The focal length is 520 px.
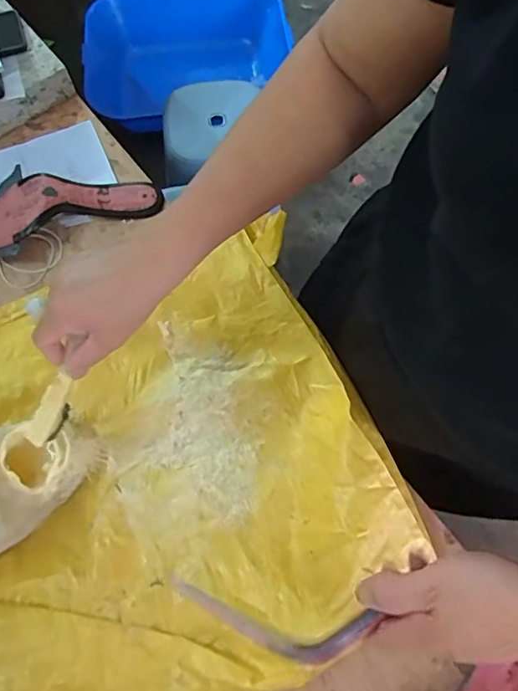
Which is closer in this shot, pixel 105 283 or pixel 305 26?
pixel 105 283

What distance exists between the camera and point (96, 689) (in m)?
0.49

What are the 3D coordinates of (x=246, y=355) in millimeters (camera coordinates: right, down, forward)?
(-14, 7, 590)

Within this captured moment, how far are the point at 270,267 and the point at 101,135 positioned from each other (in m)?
0.31

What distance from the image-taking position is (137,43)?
153.3 cm

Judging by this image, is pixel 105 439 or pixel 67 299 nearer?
pixel 67 299

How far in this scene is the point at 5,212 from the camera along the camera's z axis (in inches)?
24.26

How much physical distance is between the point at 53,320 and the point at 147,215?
11.49 inches

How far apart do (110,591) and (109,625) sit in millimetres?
27

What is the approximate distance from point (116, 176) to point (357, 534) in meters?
0.51

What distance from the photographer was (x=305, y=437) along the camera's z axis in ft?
1.83

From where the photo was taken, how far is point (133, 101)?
1645 mm

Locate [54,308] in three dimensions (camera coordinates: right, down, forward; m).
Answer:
(-0.159, -0.031, 0.402)

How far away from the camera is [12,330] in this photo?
0.59 meters

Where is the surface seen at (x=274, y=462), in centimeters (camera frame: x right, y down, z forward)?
(1.5, 11.5, 56.2)

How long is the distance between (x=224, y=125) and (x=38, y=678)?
107.2 cm

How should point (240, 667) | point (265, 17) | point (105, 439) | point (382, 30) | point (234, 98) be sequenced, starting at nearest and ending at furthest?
point (382, 30), point (240, 667), point (105, 439), point (234, 98), point (265, 17)

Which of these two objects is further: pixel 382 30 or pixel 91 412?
pixel 91 412

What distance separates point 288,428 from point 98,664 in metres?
0.27

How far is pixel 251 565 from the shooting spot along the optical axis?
0.52 metres

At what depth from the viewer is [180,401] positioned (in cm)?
57.2

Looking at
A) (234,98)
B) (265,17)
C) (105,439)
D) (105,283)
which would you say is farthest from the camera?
(265,17)

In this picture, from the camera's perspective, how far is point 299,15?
1.67m
